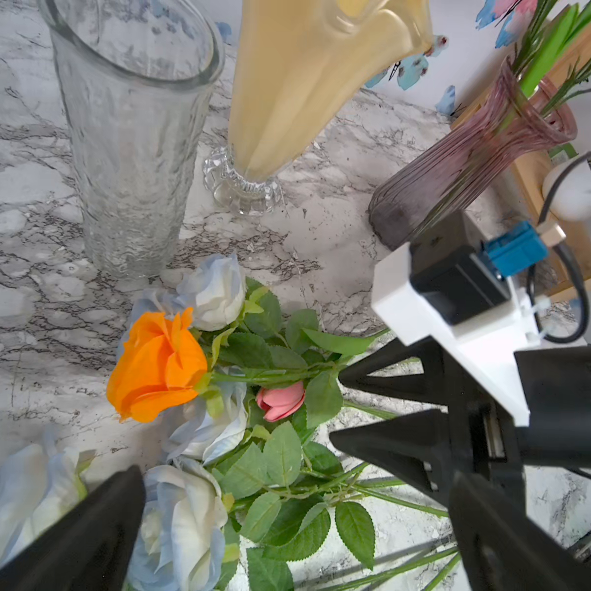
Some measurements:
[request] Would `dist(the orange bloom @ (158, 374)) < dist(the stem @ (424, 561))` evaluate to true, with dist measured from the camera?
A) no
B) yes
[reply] B
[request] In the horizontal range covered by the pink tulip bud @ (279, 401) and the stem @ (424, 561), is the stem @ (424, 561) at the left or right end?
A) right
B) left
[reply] A
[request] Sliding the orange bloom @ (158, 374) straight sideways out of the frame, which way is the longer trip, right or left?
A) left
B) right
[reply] B
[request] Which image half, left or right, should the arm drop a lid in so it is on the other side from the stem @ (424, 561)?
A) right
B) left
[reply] B
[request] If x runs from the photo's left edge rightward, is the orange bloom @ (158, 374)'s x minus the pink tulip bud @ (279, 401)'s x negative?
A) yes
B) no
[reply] A
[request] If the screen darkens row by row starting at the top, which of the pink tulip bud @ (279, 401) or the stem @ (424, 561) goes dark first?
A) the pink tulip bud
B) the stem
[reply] A
